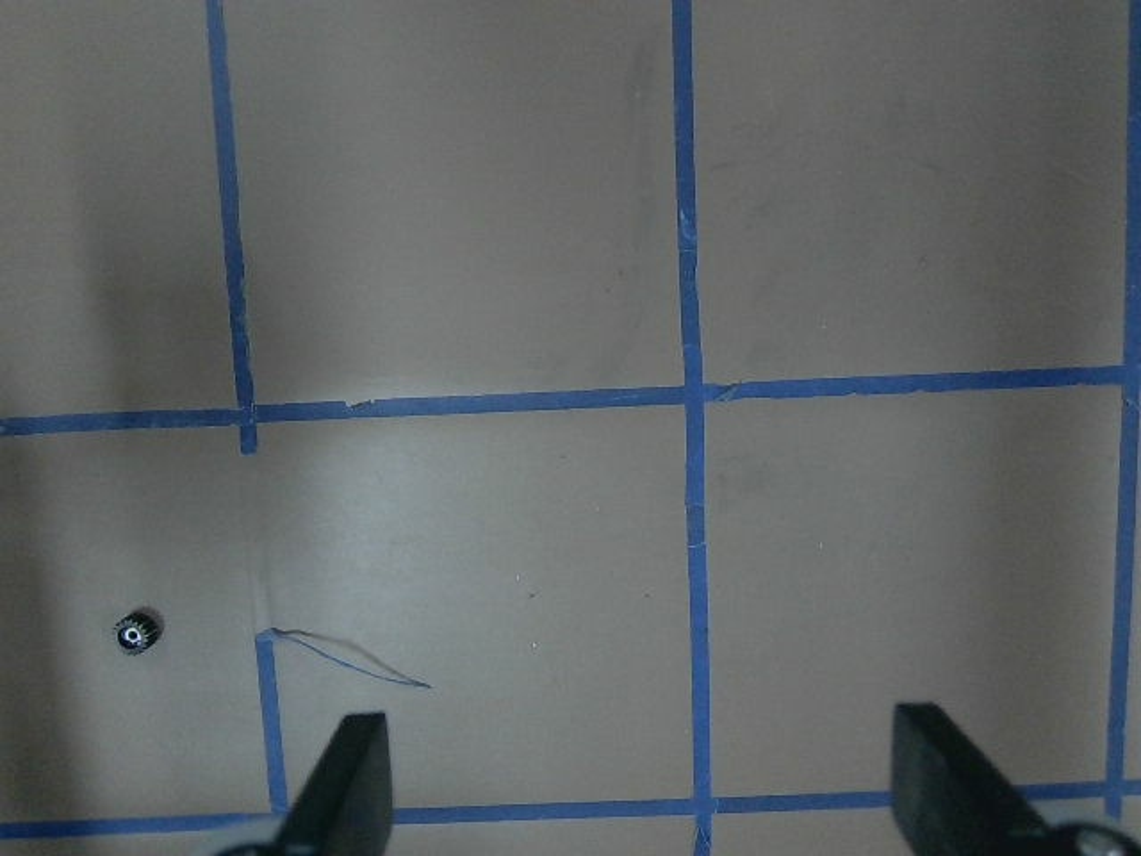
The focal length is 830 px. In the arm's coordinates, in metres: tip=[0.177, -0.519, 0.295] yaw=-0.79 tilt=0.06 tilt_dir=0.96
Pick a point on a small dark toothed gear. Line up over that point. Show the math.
Small dark toothed gear: pixel (136, 632)
Spot straight below the gripper: (604, 505)
Offset right in the picture ≈ -0.265 m
Offset up in the picture ≈ -0.067 m
Picture right, in the arm's axes = (cos(yaw), sin(yaw)) = (cos(-0.79), sin(-0.79)) = (0.704, -0.710)
Picture up, in the arm's axes = (-sin(yaw), cos(yaw)) = (0.710, 0.704)
Move = offset right · picture right + offset up · picture up = -0.265 · (0.704, -0.710) + (-0.067) · (0.710, 0.704) = (-0.234, 0.141) m
Target = tip + move = (0.177, -0.519) + (-0.234, 0.141) = (-0.057, -0.378) m
Distance to move = √((-0.234)² + 0.141²) = 0.273 m
Lined up before the move (within 0.02 m)? 0.273 ≥ 0.02, so no
